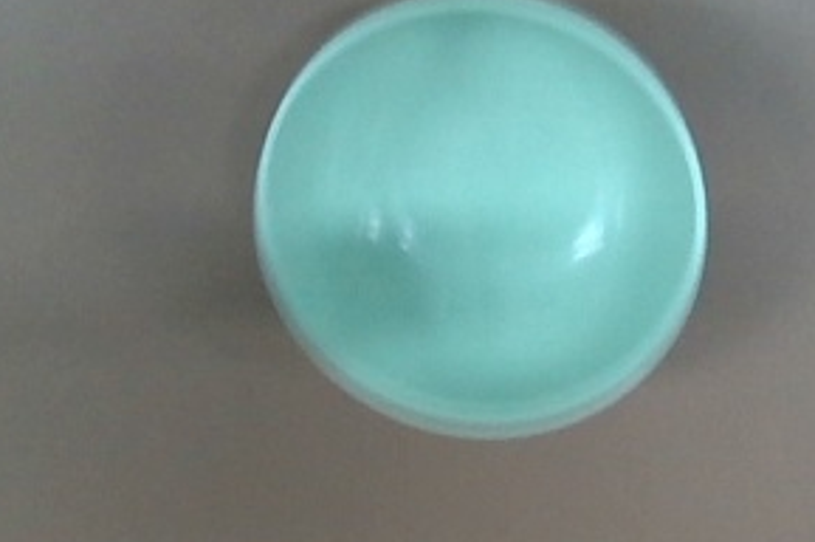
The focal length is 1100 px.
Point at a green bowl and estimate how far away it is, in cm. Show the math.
Location: (483, 187)
Opposite edges: (255, 213), (706, 213)
Apparent span = 706 - 255 = 451 px
True span ≈ 14.3 cm
Depth = focal length × true span / apparent span = 1100 × 14.3 / 451 = 34.9 cm
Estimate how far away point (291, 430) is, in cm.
42.2
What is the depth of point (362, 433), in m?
0.419
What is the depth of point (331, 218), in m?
0.368
